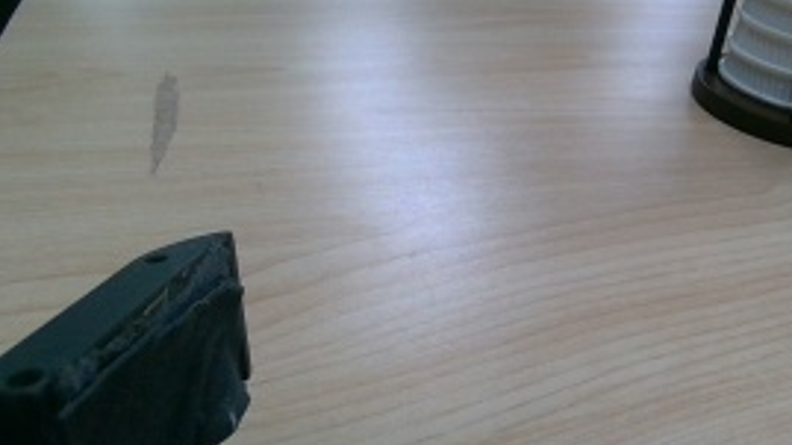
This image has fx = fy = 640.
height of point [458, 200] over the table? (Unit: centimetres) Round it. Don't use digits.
zero centimetres
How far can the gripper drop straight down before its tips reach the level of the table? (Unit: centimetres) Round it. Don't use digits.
six centimetres
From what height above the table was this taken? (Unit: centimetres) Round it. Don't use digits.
thirteen centimetres
